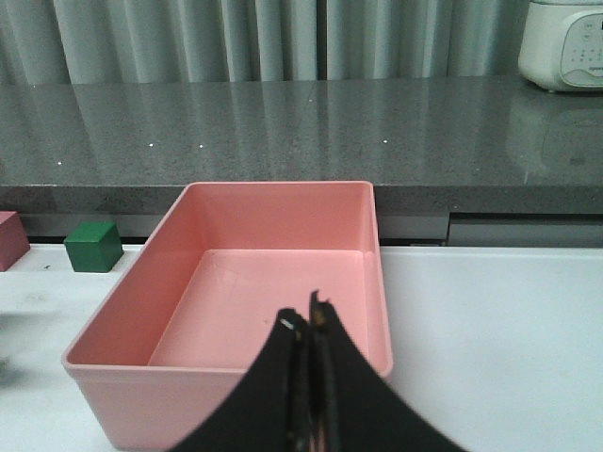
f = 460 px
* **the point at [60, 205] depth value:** 25.6 inches
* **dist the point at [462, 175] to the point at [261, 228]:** 10.8 inches
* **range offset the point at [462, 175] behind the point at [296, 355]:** 20.6 inches
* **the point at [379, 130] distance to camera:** 31.0 inches
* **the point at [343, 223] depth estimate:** 23.8 inches
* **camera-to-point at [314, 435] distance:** 3.9 inches
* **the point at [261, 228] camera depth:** 24.4 inches
